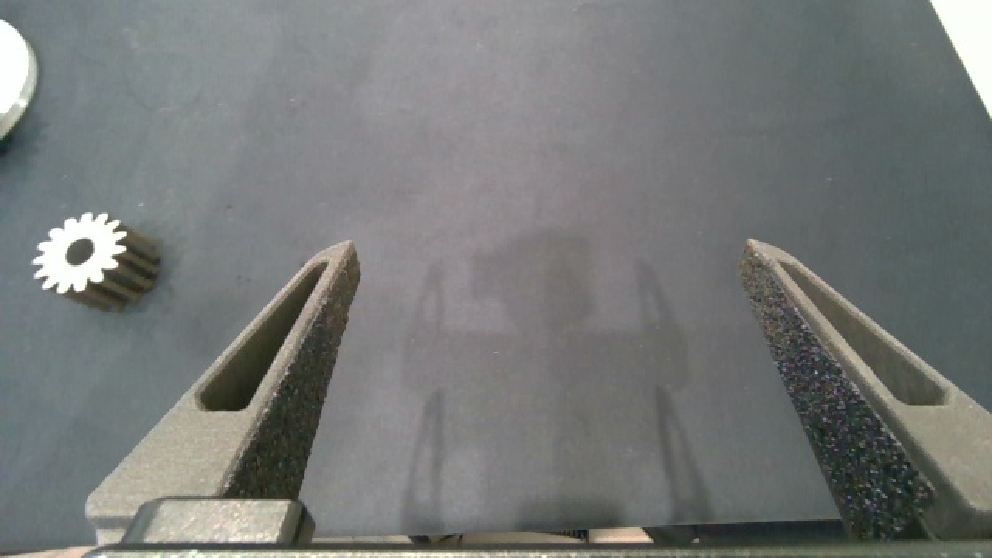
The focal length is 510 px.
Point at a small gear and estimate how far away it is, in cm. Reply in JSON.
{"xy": [98, 261], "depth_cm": 23.4}
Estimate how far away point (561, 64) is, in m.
0.301
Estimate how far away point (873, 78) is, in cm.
28.8
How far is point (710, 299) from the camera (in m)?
0.240
